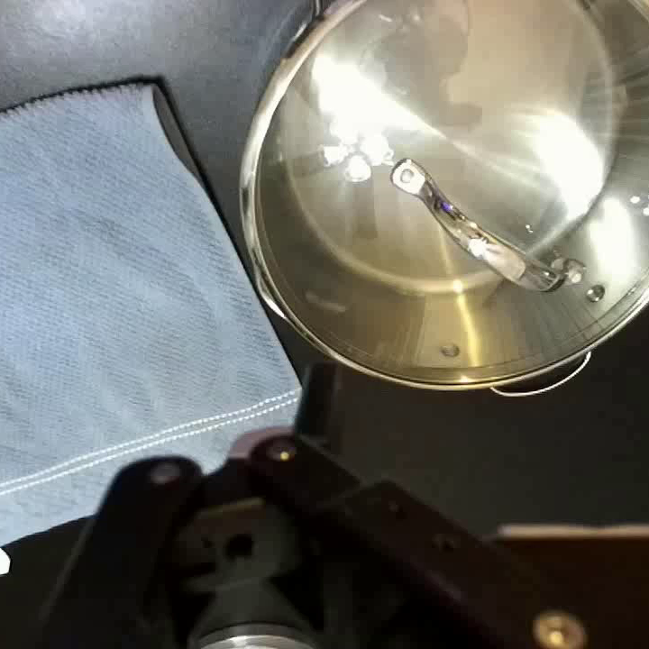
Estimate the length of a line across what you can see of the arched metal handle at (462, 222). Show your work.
Physical size ≈ 9.9 cm
Edge pixels: (390, 178), (564, 284)
Apparent size = √((564 − 390)² + (284 − 178)²) = 204 px
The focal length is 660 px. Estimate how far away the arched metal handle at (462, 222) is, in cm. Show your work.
Depth = focal length × physical size / apparent size = 660 × 9.9 / 204 = 32.0 cm
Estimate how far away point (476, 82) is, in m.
0.421
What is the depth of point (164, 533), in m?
0.094
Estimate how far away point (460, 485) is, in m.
0.642
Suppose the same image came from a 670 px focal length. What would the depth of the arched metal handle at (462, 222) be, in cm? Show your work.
Depth = focal length × physical size / apparent size = 670 × 9.9 / 204 = 32.5 cm
